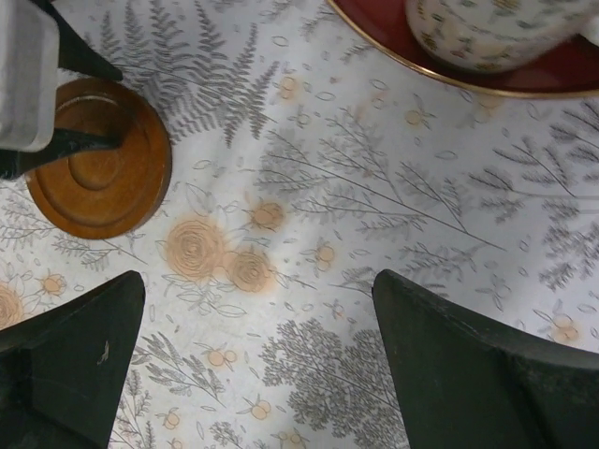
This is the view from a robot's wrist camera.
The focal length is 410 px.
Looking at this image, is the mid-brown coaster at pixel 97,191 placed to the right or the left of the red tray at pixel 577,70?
Left.
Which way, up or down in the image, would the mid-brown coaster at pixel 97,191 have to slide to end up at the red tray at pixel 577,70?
Up.
